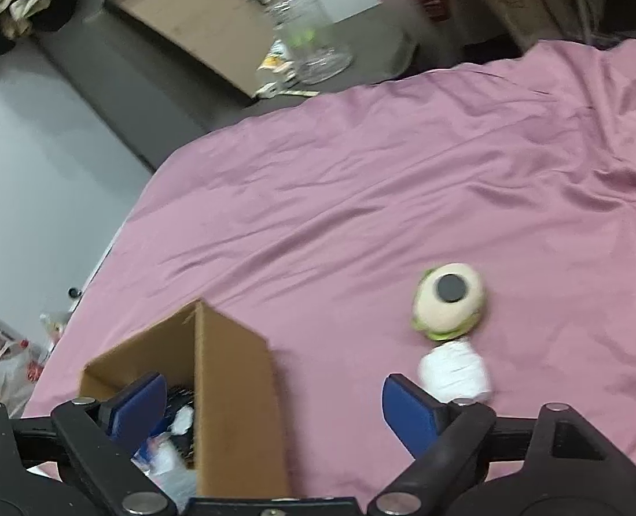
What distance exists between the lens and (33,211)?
1.305 m

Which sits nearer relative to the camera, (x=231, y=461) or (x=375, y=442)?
(x=231, y=461)

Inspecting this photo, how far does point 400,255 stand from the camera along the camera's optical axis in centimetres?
36.3

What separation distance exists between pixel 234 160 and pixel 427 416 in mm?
579

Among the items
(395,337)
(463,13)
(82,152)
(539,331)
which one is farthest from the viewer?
(82,152)

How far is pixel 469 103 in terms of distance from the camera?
1.440ft

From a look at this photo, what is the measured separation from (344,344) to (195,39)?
0.773m

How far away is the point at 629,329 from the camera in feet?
0.751

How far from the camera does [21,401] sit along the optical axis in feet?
3.935

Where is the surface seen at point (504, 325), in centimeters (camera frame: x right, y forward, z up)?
(13.3, 28.3, -4.6)

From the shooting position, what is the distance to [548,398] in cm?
23.5

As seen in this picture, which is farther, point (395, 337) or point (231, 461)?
point (395, 337)

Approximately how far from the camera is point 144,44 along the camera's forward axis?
29.88 inches

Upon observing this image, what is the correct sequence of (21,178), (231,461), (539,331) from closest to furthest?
(231,461)
(539,331)
(21,178)

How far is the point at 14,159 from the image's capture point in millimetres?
1236

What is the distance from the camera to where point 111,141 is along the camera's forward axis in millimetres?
1592

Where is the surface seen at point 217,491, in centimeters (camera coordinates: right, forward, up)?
(-5.1, 20.0, -12.3)

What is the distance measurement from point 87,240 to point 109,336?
46.10 inches

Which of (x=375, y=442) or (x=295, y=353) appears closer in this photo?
(x=375, y=442)

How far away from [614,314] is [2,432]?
1.044 ft

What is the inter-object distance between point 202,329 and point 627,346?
282mm

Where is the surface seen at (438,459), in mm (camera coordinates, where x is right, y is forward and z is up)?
(22, 70, -36)

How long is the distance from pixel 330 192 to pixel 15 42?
1470 millimetres
